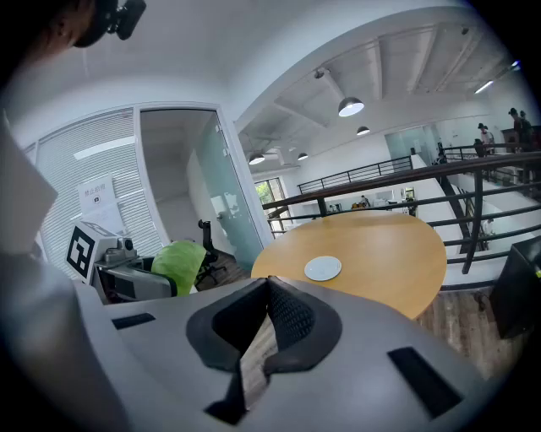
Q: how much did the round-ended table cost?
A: i can't tell its price from a photo.
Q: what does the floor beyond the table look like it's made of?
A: it looks like wood planks, or something with a wood-look finish.
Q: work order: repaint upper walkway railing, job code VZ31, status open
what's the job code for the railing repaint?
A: VZ31
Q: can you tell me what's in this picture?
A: it's a fisheye view past a gripper toward a yellowish wooden table with a pale round disc on it, in a bright office with railings, a glass door and hanging lamps.
Q: When you look at this photo, can you tell me which of the two, pixel column 329, row 126 or the dish at column 321, row 269, is positioned farther away from the camera that took it? Reply in plain English.
A: Ranking pixel column 329, row 126 and the dish at column 321, row 269 by depth, the farther comes out as pixel column 329, row 126.
Q: Estimate how far from the lens pixel column 331, row 148 is. Reply in plain English.
A: In this image, the depth of pixel column 331, row 148 is roughly 6.07 meters.
